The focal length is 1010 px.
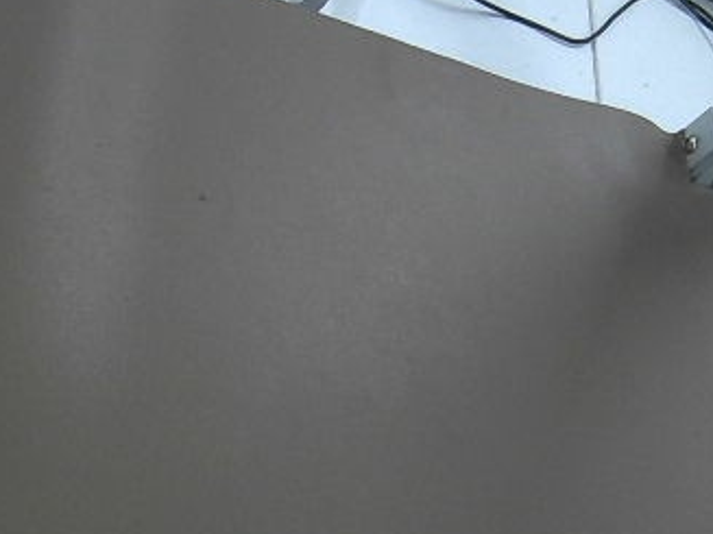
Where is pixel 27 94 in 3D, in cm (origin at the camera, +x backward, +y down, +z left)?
(-39.0, -6.6, 12.6)

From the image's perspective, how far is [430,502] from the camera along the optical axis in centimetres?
38.1

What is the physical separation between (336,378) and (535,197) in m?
0.150

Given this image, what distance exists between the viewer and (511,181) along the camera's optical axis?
48.0 centimetres

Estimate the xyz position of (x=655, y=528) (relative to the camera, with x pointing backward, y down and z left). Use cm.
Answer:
(-42.1, 10.9, -12.4)

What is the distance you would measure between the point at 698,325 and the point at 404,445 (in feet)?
0.591

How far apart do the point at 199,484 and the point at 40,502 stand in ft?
0.179

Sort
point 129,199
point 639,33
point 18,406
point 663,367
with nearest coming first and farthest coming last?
point 18,406
point 129,199
point 663,367
point 639,33

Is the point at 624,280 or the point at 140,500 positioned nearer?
the point at 140,500

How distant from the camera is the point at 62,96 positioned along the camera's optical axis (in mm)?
396

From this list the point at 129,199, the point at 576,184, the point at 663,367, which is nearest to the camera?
the point at 129,199

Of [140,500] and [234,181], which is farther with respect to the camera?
[234,181]

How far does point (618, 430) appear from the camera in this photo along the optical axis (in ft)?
1.436

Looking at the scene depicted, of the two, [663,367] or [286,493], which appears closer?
[286,493]

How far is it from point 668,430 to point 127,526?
0.809 feet

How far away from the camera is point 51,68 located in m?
0.400

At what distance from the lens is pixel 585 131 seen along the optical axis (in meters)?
0.519

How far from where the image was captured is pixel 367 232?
1.411ft

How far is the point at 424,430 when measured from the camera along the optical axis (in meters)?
0.395

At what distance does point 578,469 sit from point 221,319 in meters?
0.161

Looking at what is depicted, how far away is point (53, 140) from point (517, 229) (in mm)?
208

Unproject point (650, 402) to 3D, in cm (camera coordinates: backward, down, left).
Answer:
(-45.3, 6.0, -13.0)

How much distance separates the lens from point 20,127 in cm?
38.2
